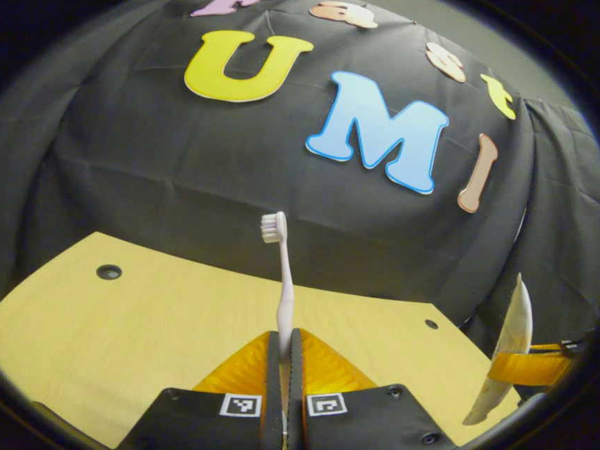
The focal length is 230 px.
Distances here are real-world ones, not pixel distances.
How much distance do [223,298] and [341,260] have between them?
0.347 meters

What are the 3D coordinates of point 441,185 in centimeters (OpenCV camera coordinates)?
(47.4, -15.7, 63.4)

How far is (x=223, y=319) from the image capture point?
0.356 meters

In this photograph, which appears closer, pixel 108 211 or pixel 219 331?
pixel 219 331

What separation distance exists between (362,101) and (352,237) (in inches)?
17.68

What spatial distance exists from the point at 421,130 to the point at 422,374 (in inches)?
29.55

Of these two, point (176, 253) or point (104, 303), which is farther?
point (176, 253)

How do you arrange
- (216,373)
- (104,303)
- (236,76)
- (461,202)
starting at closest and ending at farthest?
(216,373)
(104,303)
(236,76)
(461,202)

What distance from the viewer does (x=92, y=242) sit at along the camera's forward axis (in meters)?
0.398

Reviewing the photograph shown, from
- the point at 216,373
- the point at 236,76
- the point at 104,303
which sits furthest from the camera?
the point at 236,76

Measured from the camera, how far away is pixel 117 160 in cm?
45.0

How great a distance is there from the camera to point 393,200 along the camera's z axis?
617 mm

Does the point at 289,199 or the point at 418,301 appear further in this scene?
the point at 418,301

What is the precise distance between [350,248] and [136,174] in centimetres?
64.2

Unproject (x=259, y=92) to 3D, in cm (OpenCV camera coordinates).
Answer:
(-9.3, -39.0, 47.9)

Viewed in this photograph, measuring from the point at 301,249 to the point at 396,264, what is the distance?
1.063ft

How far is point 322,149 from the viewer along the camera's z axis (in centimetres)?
54.7

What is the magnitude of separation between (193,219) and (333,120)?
46.8 cm

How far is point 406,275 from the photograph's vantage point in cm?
68.8

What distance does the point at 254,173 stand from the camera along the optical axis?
0.535 metres

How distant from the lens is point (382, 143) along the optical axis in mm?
566

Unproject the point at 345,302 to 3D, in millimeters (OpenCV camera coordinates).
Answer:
(130, 243, 584)

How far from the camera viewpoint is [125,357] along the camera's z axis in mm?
178
